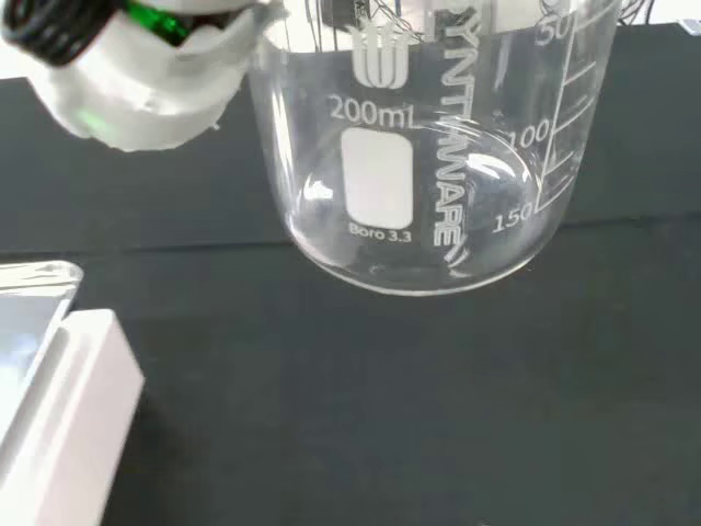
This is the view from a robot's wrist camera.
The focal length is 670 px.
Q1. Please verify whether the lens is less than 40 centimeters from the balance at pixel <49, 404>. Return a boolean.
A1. True

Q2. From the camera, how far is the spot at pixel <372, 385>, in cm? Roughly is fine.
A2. 33 centimeters

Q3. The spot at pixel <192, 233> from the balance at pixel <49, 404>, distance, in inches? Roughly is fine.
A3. 8 inches

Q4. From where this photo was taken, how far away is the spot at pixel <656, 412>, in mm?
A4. 306 millimeters

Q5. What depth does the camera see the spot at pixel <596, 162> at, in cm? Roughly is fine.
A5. 48 centimeters

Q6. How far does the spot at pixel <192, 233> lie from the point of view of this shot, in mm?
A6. 446 millimeters

